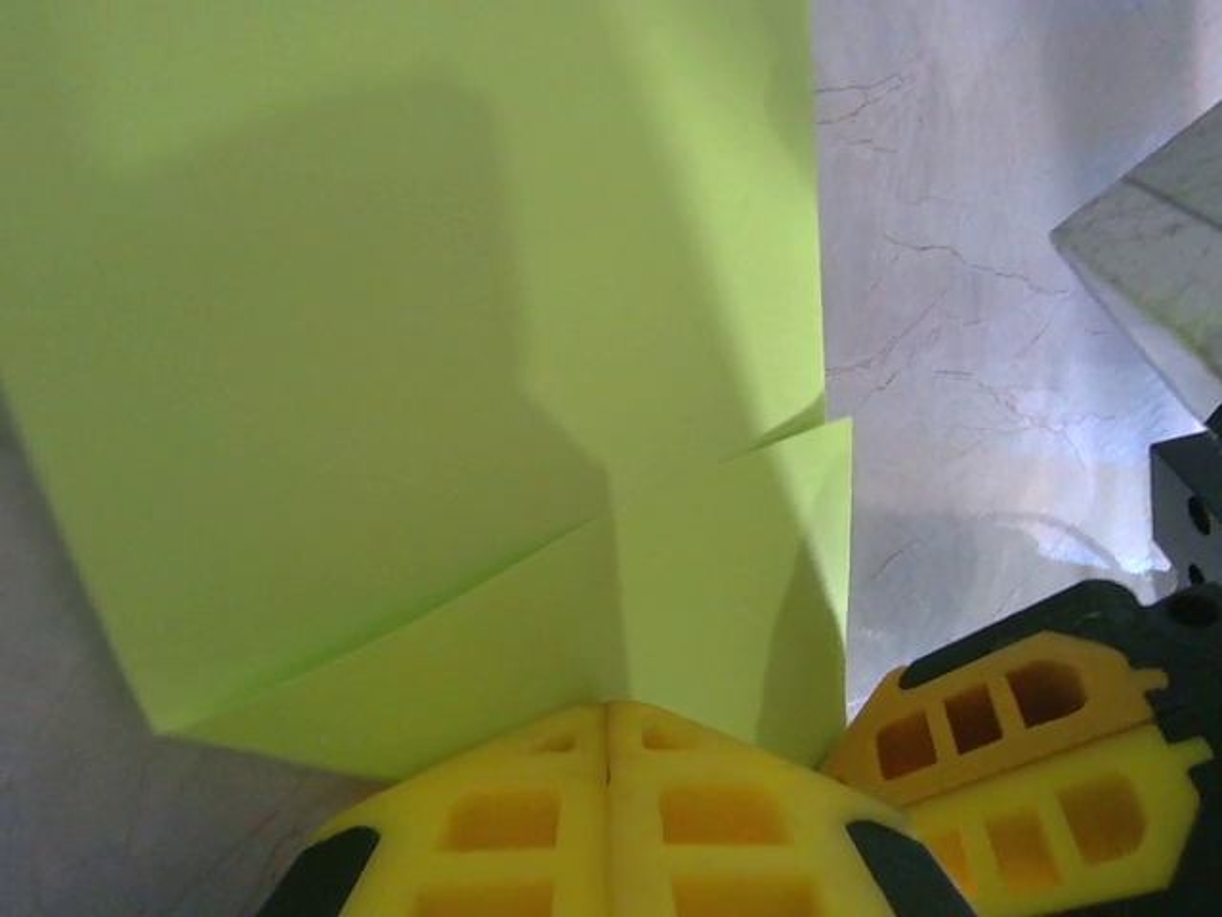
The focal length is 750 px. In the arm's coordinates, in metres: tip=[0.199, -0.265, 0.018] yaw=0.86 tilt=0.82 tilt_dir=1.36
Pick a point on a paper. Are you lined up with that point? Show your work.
Paper: at (384, 287)
Going straight down, the gripper lands at: (595, 739)
Gap right in the image ~ -0.028 m
Gap up in the image ~ 0.054 m
Image right, in the arm's axes = (cos(yaw), sin(yaw)) = (cos(0.86), sin(0.86)) = (0.652, 0.758)
Image up, in the arm's axes = (-sin(yaw), cos(yaw)) = (-0.758, 0.652)
Move = gap right * image right + gap up * image up = -0.028 * (0.652, 0.758) + 0.054 * (-0.758, 0.652) = (-0.059, 0.014) m
Target = tip + move = (0.199, -0.265) + (-0.059, 0.014) = (0.140, -0.251) m
Distance to move = sqrt((-0.059)**2 + 0.014**2) = 0.061 m
Lined up (within 0.02 m)? 0.061 >= 0.02, so no
